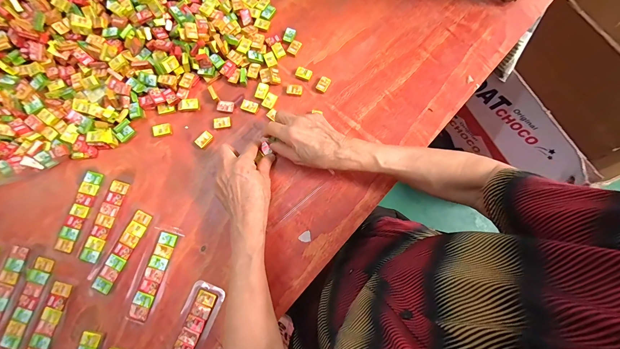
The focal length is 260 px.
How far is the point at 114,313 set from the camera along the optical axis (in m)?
0.362

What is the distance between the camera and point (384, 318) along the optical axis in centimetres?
27.7

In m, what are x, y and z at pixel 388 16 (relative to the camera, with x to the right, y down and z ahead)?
(0.139, -0.282, 0.465)

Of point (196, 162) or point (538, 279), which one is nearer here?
point (538, 279)

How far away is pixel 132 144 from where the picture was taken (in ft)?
1.362

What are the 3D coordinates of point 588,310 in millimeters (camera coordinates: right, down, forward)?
(182, 89, 171)

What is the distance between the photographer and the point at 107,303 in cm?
36.4

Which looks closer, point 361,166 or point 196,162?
point 361,166

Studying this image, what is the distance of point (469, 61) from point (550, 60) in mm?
680

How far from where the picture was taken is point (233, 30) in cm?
44.3

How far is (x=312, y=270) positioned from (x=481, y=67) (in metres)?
0.433

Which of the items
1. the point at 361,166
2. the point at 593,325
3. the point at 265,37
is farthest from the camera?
the point at 265,37

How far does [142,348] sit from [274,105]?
15.47 inches

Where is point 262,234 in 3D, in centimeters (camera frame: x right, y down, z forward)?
(-6.0, 7.5, 32.7)

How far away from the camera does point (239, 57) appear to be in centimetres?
43.2

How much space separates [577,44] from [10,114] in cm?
137.2

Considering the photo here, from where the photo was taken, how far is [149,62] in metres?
0.415

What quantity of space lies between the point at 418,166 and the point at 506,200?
0.101m

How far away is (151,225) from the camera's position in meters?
0.385

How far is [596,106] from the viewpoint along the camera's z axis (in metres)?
0.852

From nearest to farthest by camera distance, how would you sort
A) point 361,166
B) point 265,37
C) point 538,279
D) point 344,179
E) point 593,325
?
point 593,325
point 538,279
point 361,166
point 344,179
point 265,37

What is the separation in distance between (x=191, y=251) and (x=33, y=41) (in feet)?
1.361

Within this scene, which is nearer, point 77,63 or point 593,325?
point 593,325
